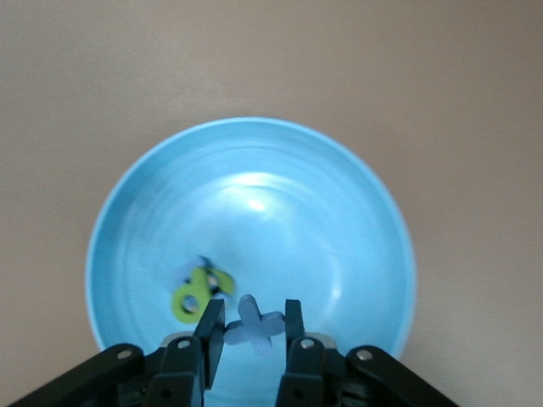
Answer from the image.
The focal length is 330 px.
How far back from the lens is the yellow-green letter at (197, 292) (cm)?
about 20.0 cm
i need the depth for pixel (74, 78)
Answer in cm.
about 23.3 cm
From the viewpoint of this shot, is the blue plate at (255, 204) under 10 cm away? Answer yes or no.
no
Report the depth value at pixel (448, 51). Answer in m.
about 0.227 m
